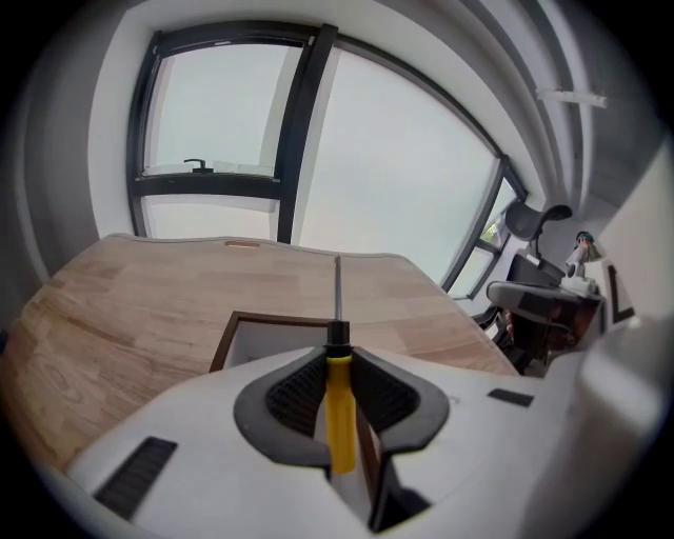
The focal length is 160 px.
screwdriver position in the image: x=339, y=401
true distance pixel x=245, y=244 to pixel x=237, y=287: 0.226 m.
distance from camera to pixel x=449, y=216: 1.118 m.
